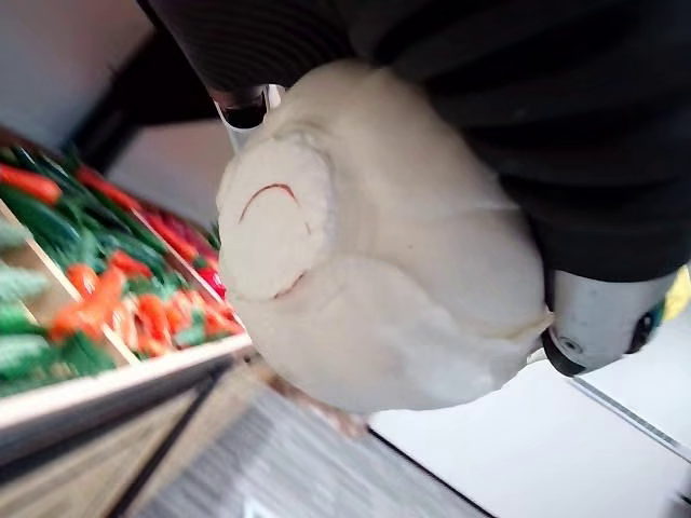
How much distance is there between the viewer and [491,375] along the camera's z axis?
0.084 m

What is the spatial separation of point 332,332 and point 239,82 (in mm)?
79

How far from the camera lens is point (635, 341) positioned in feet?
0.320

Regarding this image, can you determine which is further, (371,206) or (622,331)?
(622,331)

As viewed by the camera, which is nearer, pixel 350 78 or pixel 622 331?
pixel 350 78

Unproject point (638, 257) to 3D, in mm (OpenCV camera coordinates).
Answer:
(60, -2, 69)

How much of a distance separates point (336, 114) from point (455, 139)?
1.03 inches

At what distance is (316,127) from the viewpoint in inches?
2.86

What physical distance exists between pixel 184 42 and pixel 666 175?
0.372ft

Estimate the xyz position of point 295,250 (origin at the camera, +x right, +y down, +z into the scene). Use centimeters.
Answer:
(-1.4, -0.4, 7.5)

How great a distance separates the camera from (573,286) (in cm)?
8.4

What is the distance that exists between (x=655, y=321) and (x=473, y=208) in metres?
0.068

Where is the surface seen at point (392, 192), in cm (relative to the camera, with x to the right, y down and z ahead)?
(0.8, -1.6, 7.0)

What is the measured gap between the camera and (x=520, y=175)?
63 mm

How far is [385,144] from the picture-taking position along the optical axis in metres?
0.069

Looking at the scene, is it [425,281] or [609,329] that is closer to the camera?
[425,281]

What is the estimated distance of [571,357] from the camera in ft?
0.363

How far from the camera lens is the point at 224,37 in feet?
0.270

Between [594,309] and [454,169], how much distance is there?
0.057m

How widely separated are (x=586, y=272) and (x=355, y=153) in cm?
6.1

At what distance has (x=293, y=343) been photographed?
0.082m
